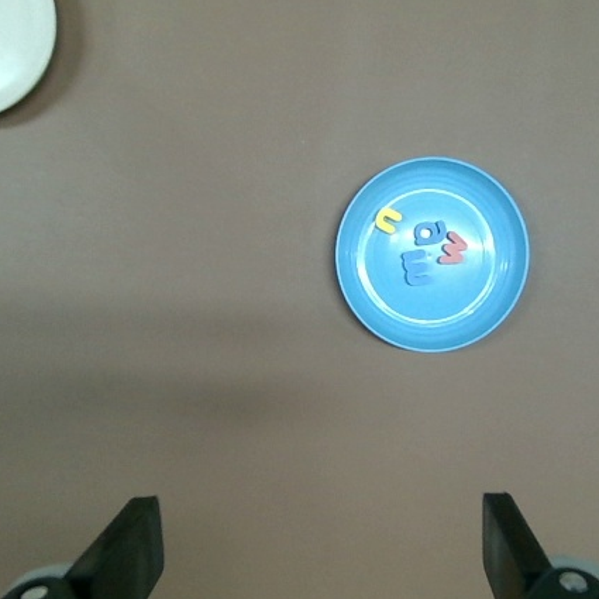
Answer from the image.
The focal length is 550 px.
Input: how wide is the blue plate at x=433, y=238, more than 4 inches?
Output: yep
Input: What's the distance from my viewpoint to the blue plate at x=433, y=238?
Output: 22.5 inches
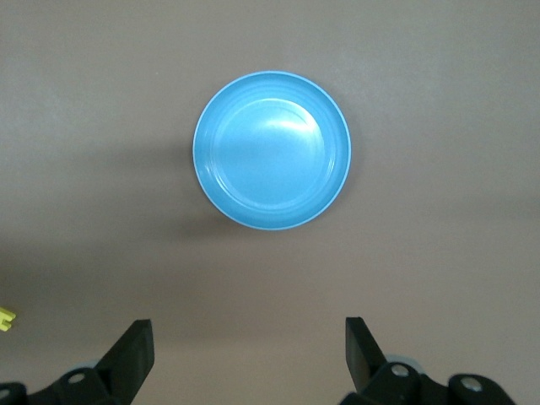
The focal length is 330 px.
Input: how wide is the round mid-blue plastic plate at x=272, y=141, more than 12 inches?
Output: nope
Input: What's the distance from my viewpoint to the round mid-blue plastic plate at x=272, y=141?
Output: 16.6 inches
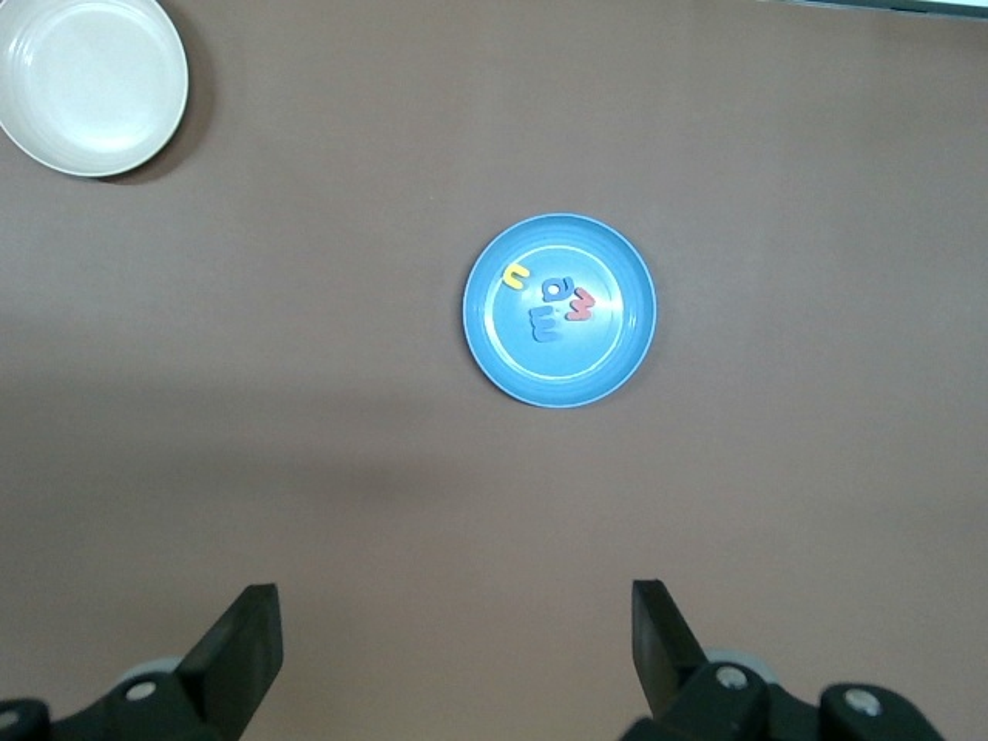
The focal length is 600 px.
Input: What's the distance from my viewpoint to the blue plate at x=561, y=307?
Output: 24.6 inches
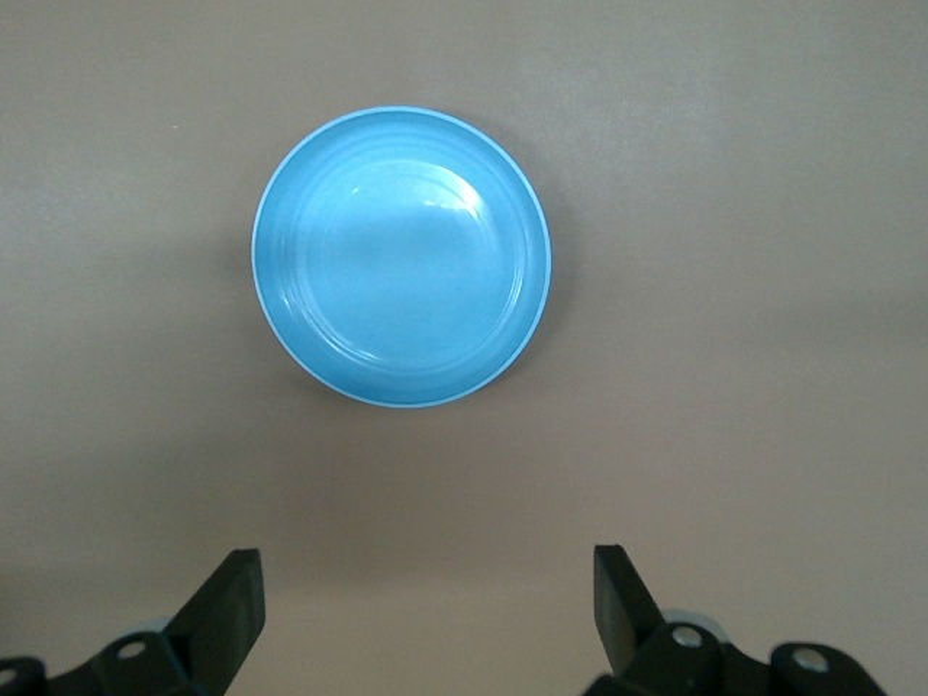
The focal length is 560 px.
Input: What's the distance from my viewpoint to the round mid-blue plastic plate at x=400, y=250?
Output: 15.1 inches
